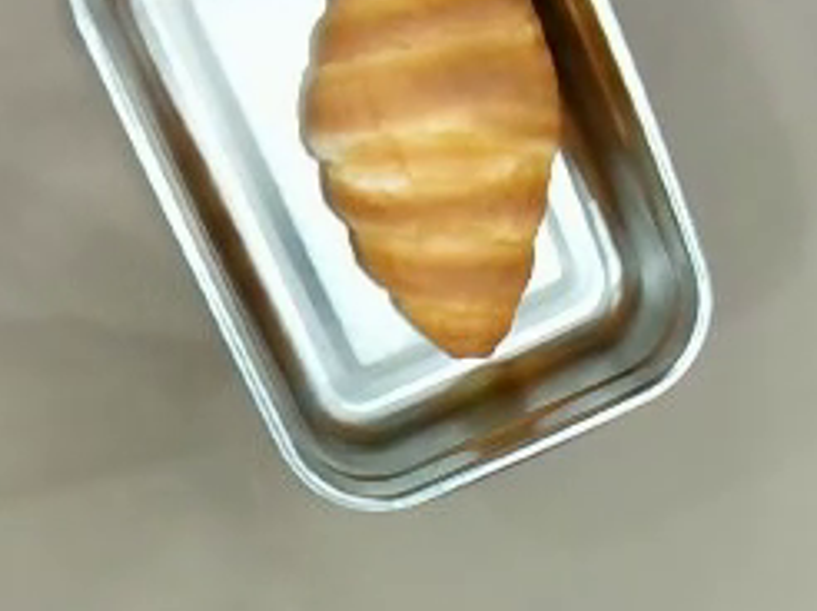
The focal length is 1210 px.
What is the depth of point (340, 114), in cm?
31.9
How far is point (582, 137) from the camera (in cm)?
33.6
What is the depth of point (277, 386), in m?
0.35
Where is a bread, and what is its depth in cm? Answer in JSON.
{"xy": [433, 114], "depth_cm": 31.2}
